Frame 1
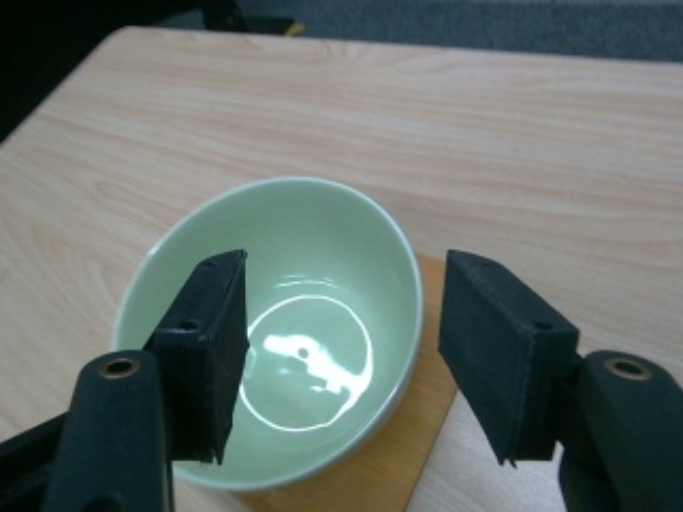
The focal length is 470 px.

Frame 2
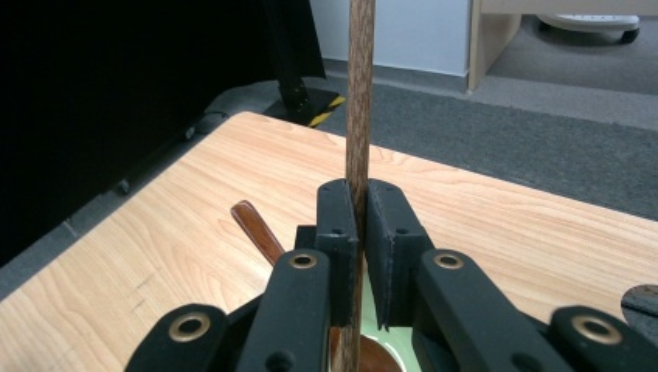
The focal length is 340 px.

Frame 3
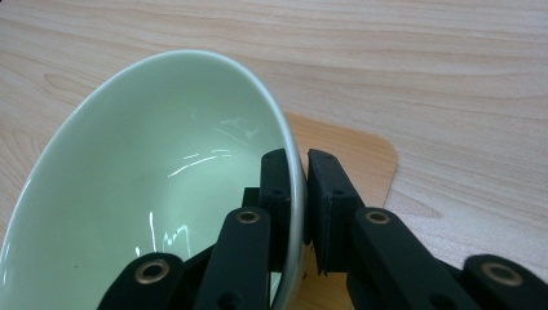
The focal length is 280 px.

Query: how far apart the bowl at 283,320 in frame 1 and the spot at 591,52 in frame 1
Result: Best guess: 1163mm.
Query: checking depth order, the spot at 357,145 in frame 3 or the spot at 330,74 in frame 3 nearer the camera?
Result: The spot at 357,145 in frame 3 is closer to the camera.
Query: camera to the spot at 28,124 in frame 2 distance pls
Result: Roughly 1039mm.
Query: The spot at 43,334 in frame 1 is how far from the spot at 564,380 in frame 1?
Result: Straight line: 303mm.
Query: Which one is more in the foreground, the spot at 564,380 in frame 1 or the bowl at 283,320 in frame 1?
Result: The spot at 564,380 in frame 1 is the nearer one.
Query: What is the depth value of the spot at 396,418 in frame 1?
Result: The camera is 197mm from the spot at 396,418 in frame 1.
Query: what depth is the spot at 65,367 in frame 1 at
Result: About 260mm.
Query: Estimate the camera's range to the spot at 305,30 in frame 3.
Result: Around 187mm.
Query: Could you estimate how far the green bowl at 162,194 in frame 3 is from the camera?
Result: Roughly 168mm.
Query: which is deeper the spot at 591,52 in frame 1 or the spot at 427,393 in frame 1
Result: The spot at 591,52 in frame 1 is more distant.
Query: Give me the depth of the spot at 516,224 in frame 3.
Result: Roughly 120mm from the viewpoint.
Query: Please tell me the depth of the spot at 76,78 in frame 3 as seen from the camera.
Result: Somewhere near 239mm.
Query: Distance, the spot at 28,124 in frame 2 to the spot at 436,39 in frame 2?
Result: Somewhere around 1474mm.
